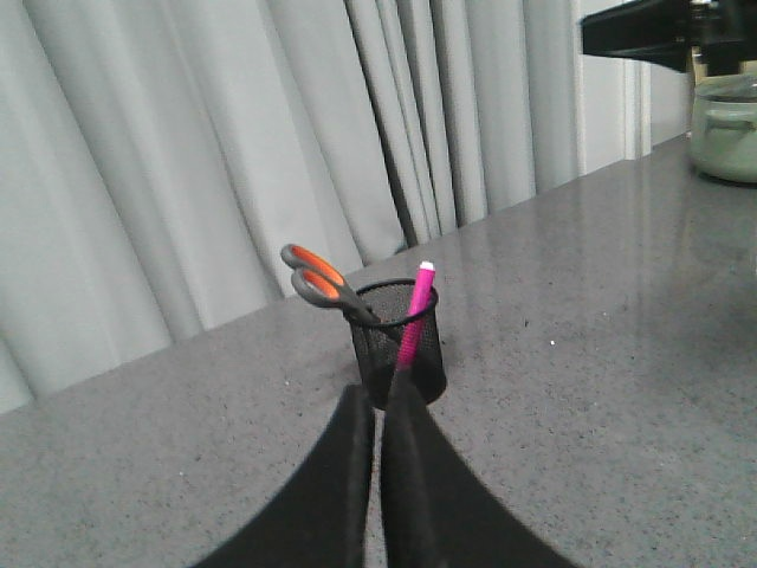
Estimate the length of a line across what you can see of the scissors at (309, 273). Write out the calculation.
Real size ≈ 9.1 cm
Opposite edges: (283, 247), (355, 319)
Size in the image = sqrt((355 - 283)^2 + (319 - 247)^2) = 102 px
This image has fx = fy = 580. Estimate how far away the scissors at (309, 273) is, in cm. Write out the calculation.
Depth = focal length * real size / size in the image = 580 * 9.1 / 102 = 51.7 cm
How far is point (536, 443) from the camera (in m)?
0.47
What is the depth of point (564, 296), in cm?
68.3
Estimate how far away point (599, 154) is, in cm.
112.9
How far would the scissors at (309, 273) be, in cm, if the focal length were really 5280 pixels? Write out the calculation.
Depth = focal length * real size / size in the image = 5280 * 9.1 / 102 = 471.1 cm
